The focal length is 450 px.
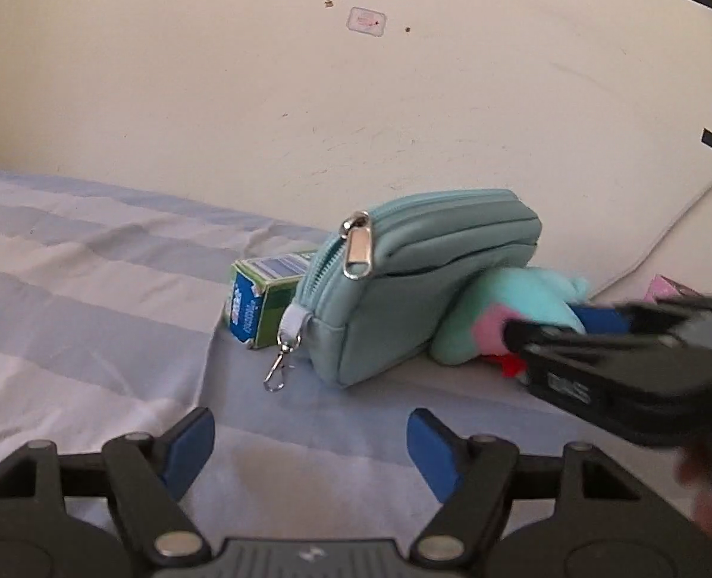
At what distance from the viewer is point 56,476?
6.8cm

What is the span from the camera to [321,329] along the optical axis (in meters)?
0.178

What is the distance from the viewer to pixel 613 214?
428mm

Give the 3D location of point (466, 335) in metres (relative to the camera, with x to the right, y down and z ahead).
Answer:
(0.061, 0.025, 0.238)

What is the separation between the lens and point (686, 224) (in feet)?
1.402

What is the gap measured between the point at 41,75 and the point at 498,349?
19.68 inches

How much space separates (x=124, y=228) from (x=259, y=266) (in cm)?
18.8

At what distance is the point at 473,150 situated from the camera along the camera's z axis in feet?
1.327

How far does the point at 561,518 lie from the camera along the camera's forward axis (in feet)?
0.208

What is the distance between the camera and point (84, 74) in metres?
0.354

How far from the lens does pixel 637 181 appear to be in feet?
1.343

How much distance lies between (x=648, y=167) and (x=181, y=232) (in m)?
0.481

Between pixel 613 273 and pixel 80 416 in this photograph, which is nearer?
pixel 80 416

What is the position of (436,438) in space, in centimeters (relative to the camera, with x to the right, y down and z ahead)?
(2.2, 3.9, 11.2)

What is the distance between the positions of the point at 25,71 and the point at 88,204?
18.9 cm

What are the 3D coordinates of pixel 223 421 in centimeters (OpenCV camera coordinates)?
(-5.6, 5.7, 17.9)

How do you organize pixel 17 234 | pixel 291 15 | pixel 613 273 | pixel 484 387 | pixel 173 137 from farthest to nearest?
pixel 613 273 > pixel 173 137 > pixel 291 15 > pixel 17 234 > pixel 484 387

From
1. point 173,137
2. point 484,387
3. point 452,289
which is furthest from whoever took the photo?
point 173,137

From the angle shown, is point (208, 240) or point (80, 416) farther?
point (208, 240)

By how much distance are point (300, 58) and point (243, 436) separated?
0.331 m

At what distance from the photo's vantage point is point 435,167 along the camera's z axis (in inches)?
16.28

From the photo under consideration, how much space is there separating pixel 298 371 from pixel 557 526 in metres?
0.168
